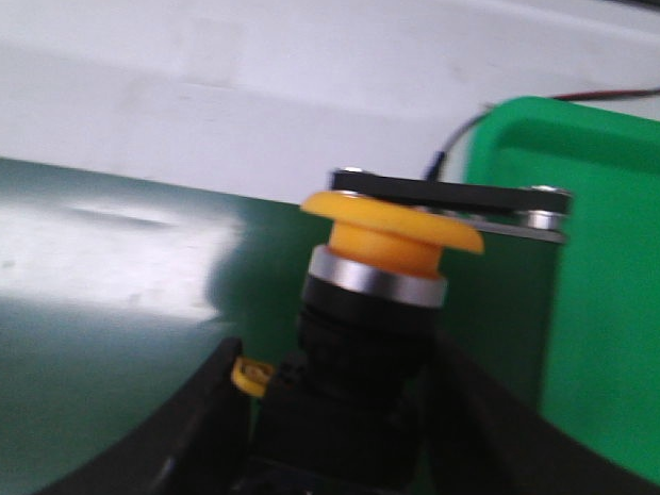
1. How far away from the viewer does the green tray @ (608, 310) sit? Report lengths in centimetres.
Roughly 32.7cm.
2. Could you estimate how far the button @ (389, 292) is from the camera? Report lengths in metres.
Roughly 0.098m.
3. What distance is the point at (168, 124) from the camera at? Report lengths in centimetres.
Roughly 29.8cm.
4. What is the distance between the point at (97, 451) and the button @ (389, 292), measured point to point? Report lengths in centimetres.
Roughly 17.7cm.
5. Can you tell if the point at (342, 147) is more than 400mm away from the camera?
No.
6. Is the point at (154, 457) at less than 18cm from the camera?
Yes.
